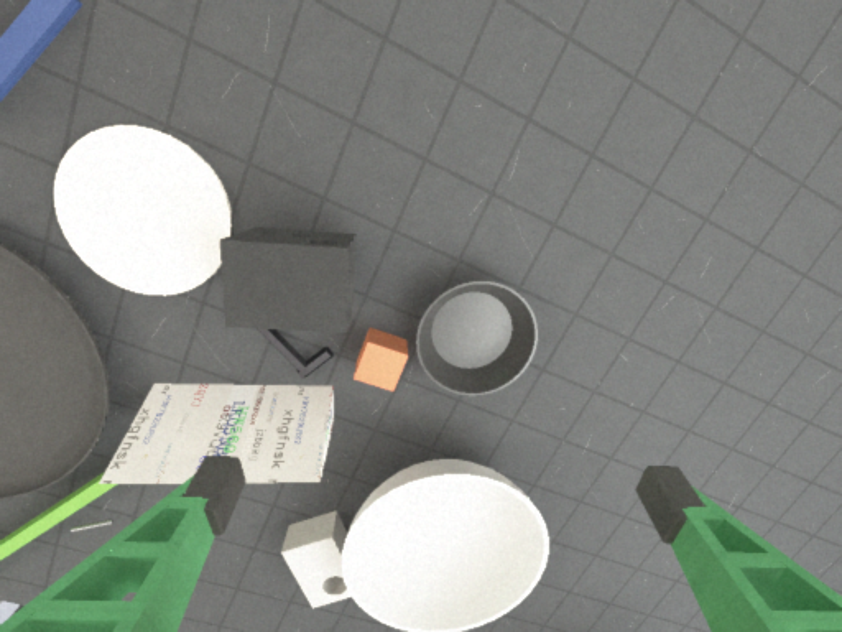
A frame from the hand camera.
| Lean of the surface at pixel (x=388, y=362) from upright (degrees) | 90 degrees |
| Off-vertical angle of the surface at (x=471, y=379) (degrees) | 30 degrees |
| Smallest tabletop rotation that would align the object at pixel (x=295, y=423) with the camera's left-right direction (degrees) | 3 degrees |
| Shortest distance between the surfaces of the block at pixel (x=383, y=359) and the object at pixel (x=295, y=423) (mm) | 26 millimeters |
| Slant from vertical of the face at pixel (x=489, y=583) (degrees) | 26 degrees |
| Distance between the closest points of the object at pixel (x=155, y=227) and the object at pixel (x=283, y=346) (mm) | 25 millimeters |
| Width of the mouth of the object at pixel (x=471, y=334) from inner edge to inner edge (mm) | 77 millimeters |
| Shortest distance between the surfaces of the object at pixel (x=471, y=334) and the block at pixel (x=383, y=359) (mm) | 6 millimeters |
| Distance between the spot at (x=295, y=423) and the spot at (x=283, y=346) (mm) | 51 millimeters |
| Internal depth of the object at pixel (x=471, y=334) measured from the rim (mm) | 18 millimeters |
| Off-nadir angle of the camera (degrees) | 19 degrees |
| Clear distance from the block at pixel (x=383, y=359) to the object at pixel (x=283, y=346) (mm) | 16 millimeters |
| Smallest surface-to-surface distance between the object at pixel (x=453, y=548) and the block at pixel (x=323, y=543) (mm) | 14 millimeters |
